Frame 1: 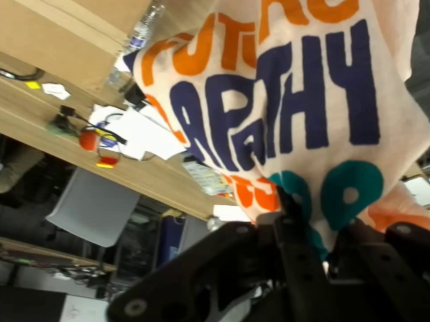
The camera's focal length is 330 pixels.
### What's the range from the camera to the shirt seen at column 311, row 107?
About 125 mm.

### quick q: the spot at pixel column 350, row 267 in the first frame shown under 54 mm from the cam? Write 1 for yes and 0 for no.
0

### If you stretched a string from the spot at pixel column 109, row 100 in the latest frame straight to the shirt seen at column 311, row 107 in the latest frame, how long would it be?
About 1159 mm.

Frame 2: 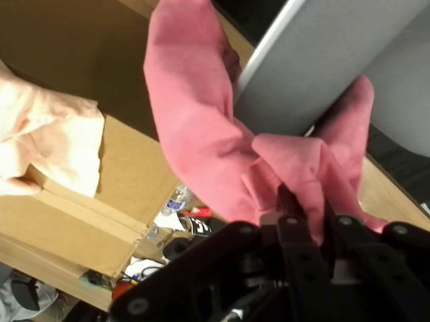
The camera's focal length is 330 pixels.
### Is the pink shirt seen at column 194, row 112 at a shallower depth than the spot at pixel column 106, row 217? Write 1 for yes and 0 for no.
1

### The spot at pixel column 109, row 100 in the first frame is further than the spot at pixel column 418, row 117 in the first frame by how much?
About 1081 mm.

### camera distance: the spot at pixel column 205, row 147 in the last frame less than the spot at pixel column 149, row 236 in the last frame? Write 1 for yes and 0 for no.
1

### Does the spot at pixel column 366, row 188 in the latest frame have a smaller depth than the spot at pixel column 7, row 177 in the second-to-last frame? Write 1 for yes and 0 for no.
1

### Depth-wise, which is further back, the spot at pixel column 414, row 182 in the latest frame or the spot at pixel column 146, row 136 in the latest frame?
The spot at pixel column 414, row 182 in the latest frame.

